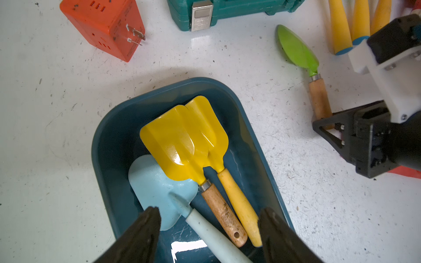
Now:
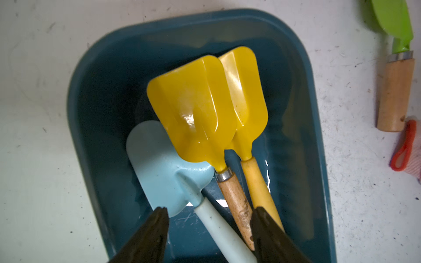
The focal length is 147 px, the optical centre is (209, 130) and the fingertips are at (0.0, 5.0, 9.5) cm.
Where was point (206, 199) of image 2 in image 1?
[194, 209]
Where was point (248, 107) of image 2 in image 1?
[214, 132]
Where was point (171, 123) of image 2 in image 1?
[159, 154]
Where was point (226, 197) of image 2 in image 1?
[209, 204]
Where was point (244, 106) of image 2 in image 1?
[211, 132]
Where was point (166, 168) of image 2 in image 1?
[160, 190]
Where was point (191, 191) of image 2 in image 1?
[182, 204]
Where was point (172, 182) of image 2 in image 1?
[166, 201]
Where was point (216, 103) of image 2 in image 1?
[190, 134]
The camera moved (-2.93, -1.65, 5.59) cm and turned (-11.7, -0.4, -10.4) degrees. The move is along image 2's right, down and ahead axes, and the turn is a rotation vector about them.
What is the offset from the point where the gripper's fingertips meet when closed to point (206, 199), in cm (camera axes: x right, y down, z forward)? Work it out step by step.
Match in image 1: (194, 209)
Lens distortion: small
Corrected for the turn = (194, 209) rotated by (11.7, 0.4, 10.4) degrees = (186, 170)
Parallax in y = 170 − 199 = -29 px
Pixels from centre = 170 − 130 = 40 px
Depth = (focal length × move down − pixels from centre × move ahead) / parallax = (147 × (-1.65) − 40 × 5.59) / (-29) = (-242.55 − 223.6) / (-29) = -466.15 / (-29) = 16.1 cm
Right of the camera ≈ -0.4 cm
Down from the camera ≈ 7.1 cm
From the fingertips = (right, down, depth) − fingertips = (-0.4, 7.1, 16.1) − (0.0, 5.0, 9.5) = (-0.4, 2.1, 6.6) cm
Between the fingers? no
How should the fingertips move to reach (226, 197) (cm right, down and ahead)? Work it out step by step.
Match in image 1: (209, 204)
Lens distortion: small, but non-square pixels can throw off triangulation
Depth ≈ 15.2 cm
Right of the camera ≈ 1.8 cm
Down from the camera ≈ 6.5 cm
From the fingertips = (right, down, depth) − fingertips = (1.8, 6.5, 15.2) − (0.0, 5.0, 9.5) = (1.8, 1.5, 5.7) cm
Between the fingers? no
